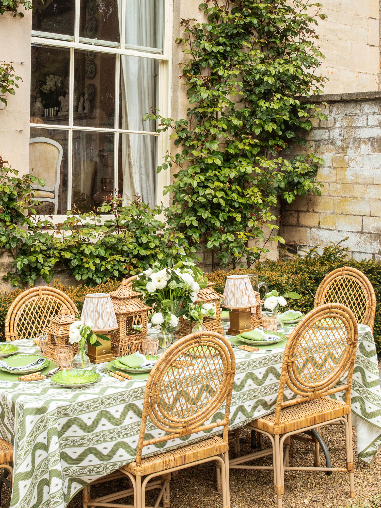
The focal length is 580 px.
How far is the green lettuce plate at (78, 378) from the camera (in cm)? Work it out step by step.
Edges: (51, 380), (100, 375)
Real span ~ 21.3 cm
Span in the image = sqrt((100 - 51)**2 + (380 - 375)**2) = 49 px
Distance = focal length * real span / span in the image = 580 * 21.3 / 49 = 252.1 cm
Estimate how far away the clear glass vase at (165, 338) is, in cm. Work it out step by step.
Edges: (166, 330), (161, 348)
Real span ~ 9.7 cm
Span in the image = sqrt((166 - 161)**2 + (348 - 330)**2) = 19 px
Distance = focal length * real span / span in the image = 580 * 9.7 / 19 = 296.1 cm
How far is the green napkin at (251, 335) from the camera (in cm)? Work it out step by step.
Edges: (240, 334), (263, 337)
Real span ~ 13.0 cm
Span in the image = sqrt((263 - 240)**2 + (337 - 334)**2) = 23 px
Distance = focal length * real span / span in the image = 580 * 13.0 / 23 = 327.8 cm
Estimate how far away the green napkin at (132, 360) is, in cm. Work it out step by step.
Edges: (120, 362), (143, 354)
Real span ~ 11.4 cm
Span in the image = sqrt((143 - 120)**2 + (362 - 354)**2) = 24 px
Distance = focal length * real span / span in the image = 580 * 11.4 / 24 = 275.5 cm
